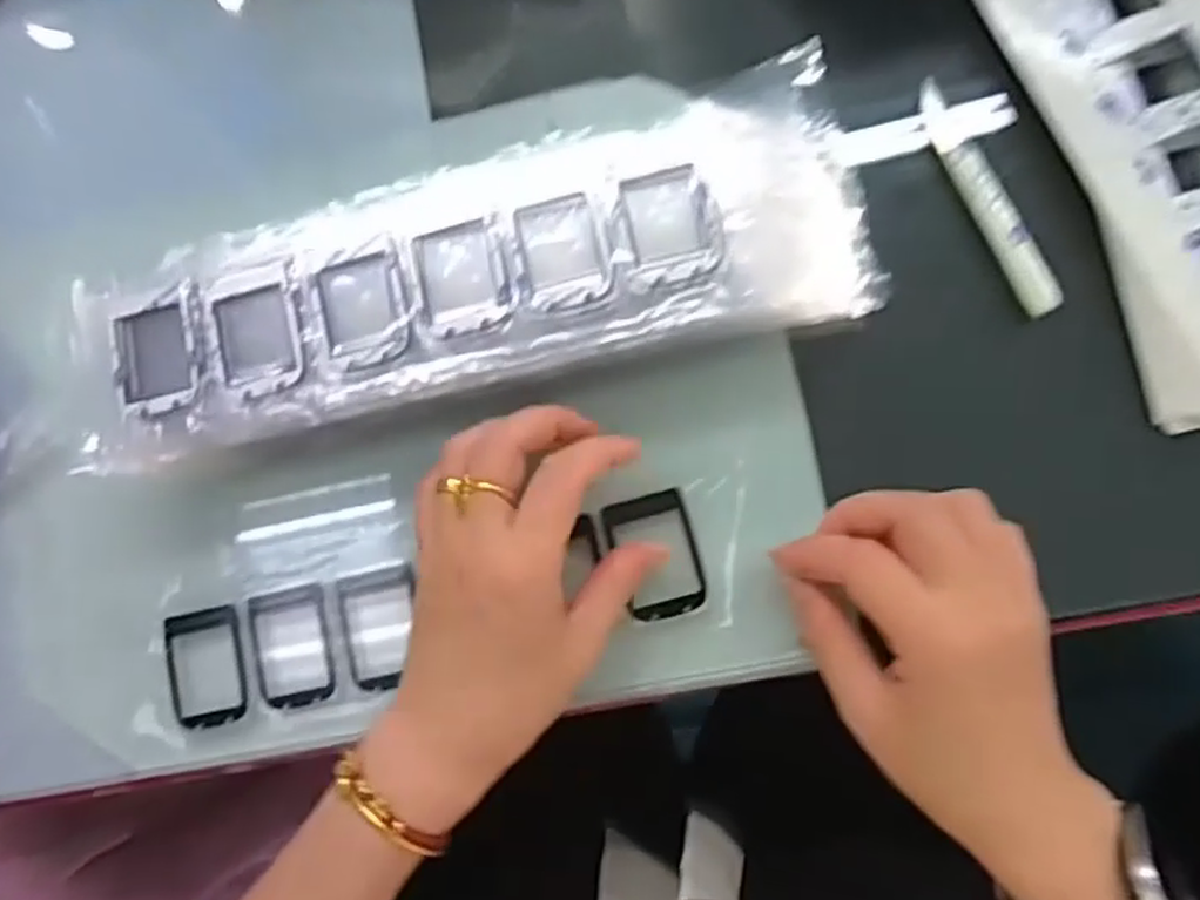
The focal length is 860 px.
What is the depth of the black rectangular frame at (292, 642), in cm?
37.4
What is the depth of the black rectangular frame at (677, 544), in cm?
35.7
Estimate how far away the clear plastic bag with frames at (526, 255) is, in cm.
35.2
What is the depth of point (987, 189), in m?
0.35
